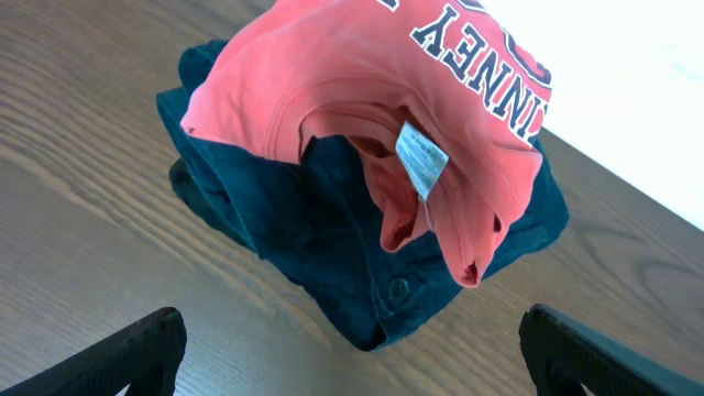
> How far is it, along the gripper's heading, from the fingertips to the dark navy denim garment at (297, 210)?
13.6cm
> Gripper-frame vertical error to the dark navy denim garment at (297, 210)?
down: 3.8cm
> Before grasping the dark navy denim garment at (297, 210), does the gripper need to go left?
yes
